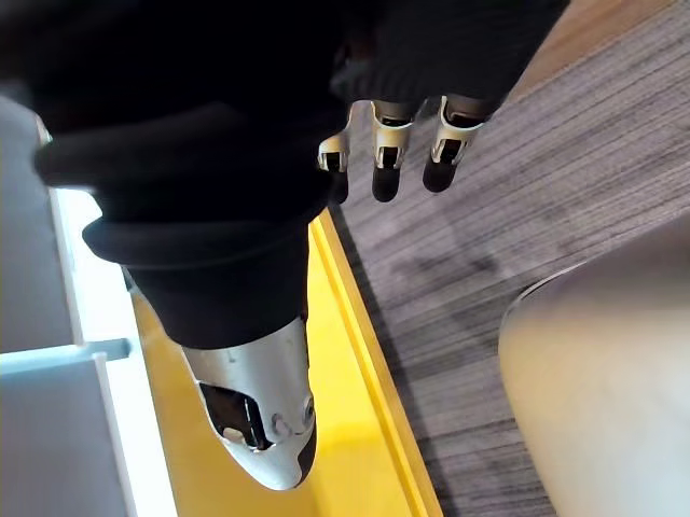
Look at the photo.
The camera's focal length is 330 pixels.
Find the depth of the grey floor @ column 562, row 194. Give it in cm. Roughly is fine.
About 52 centimeters from the camera.
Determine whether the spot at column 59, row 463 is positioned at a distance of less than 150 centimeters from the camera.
yes
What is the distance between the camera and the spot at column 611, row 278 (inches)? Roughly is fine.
It's roughly 4 inches from the lens.
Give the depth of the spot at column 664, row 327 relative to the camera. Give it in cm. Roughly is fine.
About 8 centimeters.
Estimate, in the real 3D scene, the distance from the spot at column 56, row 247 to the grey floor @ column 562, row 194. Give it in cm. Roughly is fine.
My estimate is 119 centimeters.
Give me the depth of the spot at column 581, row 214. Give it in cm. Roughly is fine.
I'd say 51 centimeters.
